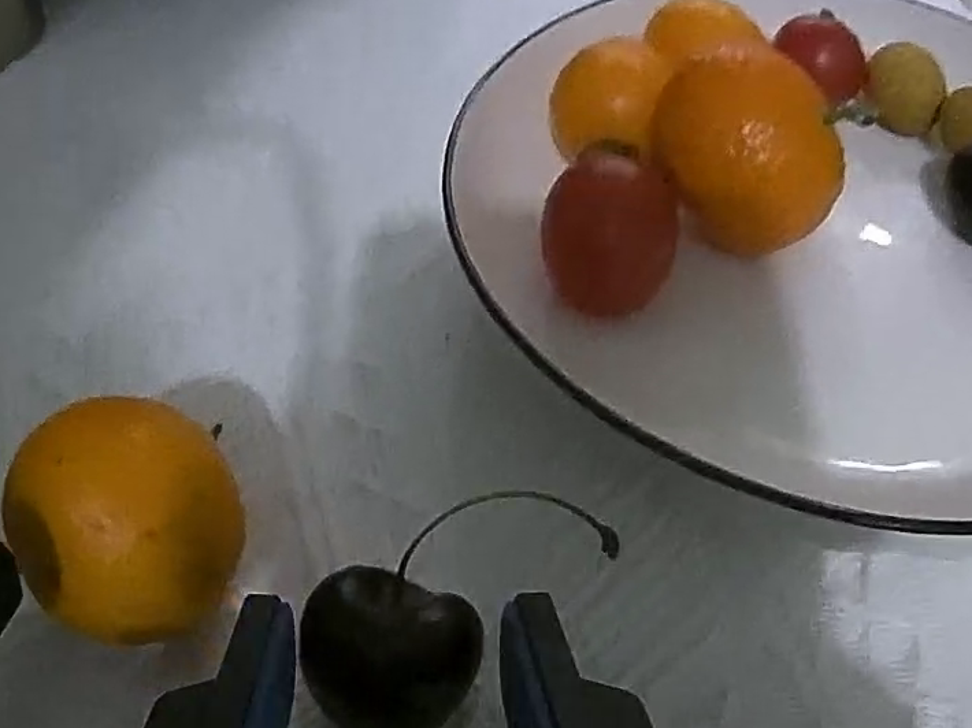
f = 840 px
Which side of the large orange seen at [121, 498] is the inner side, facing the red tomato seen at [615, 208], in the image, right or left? right
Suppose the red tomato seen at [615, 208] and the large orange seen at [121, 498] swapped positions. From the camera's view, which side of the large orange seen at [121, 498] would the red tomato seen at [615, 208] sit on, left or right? left
